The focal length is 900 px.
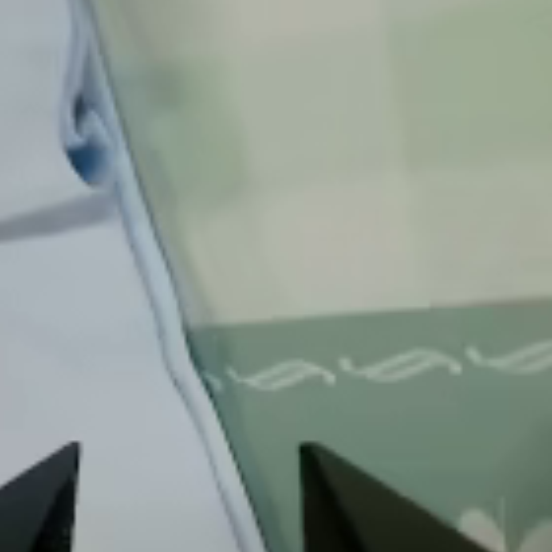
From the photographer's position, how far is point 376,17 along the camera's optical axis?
22.6 cm

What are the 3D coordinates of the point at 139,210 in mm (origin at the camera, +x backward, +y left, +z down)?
(-269, 41, -20)

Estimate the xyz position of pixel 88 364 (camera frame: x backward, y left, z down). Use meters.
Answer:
(-0.303, 0.064, 0.030)

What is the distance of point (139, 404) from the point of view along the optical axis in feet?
1.00

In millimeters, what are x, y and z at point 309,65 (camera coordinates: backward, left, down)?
(-235, -8, -54)

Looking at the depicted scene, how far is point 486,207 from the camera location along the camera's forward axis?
24.3cm

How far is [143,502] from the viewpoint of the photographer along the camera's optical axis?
329mm

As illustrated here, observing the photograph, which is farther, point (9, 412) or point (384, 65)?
point (9, 412)

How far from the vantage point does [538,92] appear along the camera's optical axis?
0.740 feet

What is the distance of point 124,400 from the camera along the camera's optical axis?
1.007 ft

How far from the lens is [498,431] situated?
277 millimetres

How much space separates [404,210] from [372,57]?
0.04m

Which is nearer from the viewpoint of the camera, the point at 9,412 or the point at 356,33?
the point at 356,33

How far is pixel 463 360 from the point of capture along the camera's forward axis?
0.27 metres

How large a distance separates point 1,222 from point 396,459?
0.481 feet

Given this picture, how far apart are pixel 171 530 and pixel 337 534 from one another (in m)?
0.18

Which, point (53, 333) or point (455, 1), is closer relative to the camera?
point (455, 1)

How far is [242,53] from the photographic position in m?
0.24

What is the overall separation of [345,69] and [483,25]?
3.4cm

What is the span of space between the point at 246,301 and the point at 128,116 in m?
0.07

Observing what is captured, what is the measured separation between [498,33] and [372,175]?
4.8 cm
